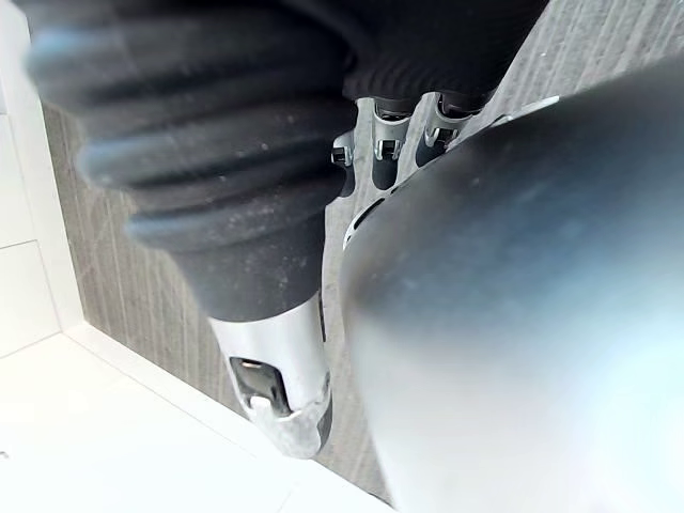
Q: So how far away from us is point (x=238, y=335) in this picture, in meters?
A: Estimated at 0.063m.
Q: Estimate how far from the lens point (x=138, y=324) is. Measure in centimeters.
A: Roughly 119.5cm.
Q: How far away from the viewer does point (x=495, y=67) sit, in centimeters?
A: Approximately 7.8cm.
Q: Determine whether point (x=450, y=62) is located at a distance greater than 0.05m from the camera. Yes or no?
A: Yes
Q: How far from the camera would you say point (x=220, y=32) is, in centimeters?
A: Its depth is about 4.0cm.
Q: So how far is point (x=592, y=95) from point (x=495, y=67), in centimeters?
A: approx 2.9cm
